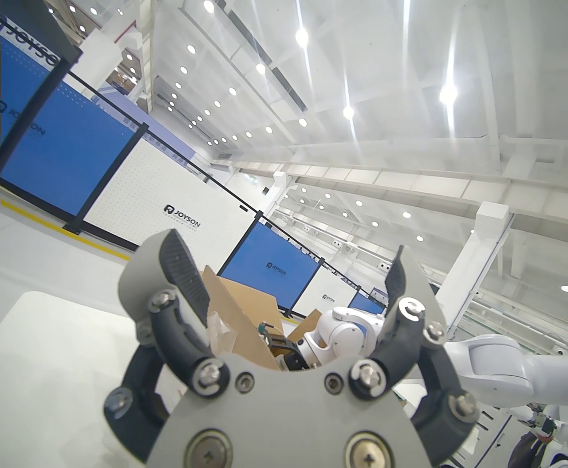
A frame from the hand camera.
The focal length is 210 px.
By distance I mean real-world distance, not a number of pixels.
> Please compute the straight-line distance between the point at column 494, row 125 and the point at column 209, row 8.
The straight-line distance between the point at column 494, row 125 and the point at column 209, row 8 is 10.5 m.
> Please compute the straight-line distance between the point at column 418, row 146 and the point at column 364, row 5.
The straight-line distance between the point at column 418, row 146 and the point at column 364, row 5 is 4.9 m.
> Please compute the straight-line distance between the point at column 517, row 217 and the point at column 400, row 100.
The straight-line distance between the point at column 517, row 217 and the point at column 400, row 100 is 5.4 m.
> closer to camera: the point at column 364, row 5 or the point at column 418, row 146?
Checking the point at column 364, row 5 against the point at column 418, row 146, the one with less depth is the point at column 364, row 5.
> Give me the range from the camera to the point at column 209, row 8.
The scene depth at the point at column 209, row 8 is 7.2 m.
> I want to know how far the point at column 414, row 23 is from the camera.
The distance between the lens and the point at column 414, row 23 is 4.9 m.
